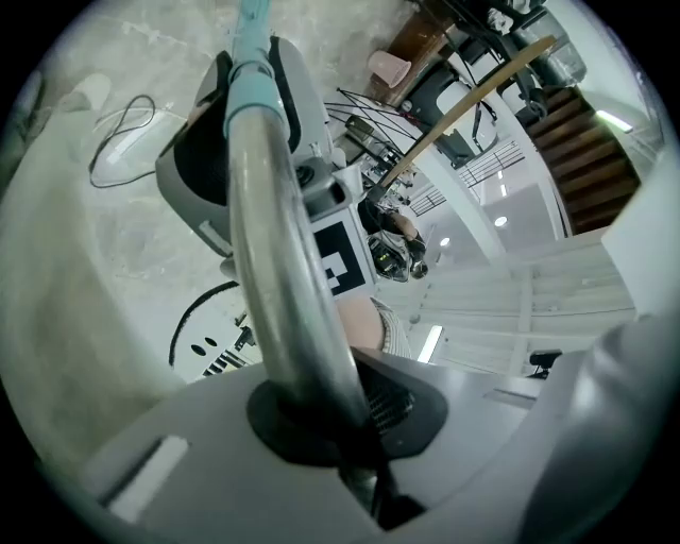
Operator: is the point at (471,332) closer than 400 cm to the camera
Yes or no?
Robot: yes
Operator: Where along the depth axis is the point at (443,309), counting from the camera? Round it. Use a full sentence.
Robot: From where the picture was taken, the point at (443,309) is about 242 cm away.
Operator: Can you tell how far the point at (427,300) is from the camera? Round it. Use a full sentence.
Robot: The point at (427,300) appears at a camera distance of 286 cm.
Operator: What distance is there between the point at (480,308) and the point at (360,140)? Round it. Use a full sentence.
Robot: Taking depth into account, the point at (480,308) and the point at (360,140) are 280 cm apart.
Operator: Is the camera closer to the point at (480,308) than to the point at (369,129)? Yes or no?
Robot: no
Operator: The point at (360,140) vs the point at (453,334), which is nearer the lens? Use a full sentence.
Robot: Looking at the point at (360,140) and the point at (453,334), the camera sits closer to the point at (360,140).
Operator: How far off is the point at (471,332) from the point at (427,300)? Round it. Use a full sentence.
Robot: The vector from the point at (427,300) to the point at (471,332) has a length of 113 cm.
